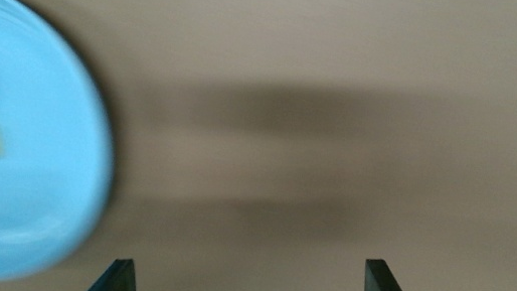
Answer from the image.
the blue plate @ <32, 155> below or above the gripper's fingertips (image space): Above.
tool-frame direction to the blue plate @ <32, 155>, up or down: Up.
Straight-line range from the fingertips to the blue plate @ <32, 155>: 0.18 m.
